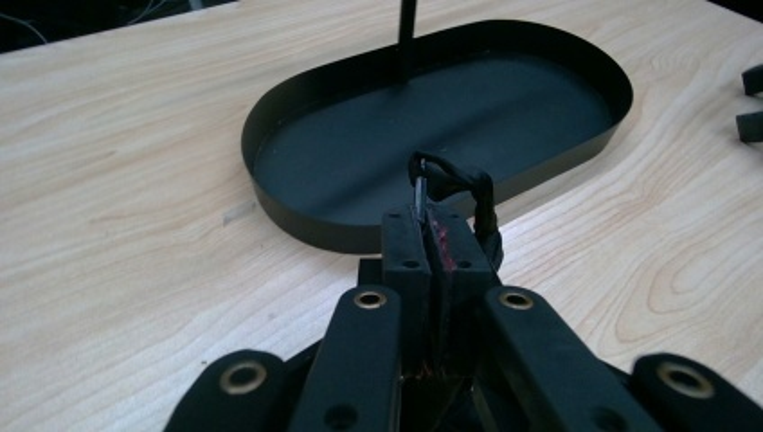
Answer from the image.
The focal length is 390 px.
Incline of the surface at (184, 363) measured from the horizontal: 0°
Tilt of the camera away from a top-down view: 37°
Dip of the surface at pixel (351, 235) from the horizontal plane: 89°
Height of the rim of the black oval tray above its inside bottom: 1.0 in
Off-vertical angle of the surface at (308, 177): 90°
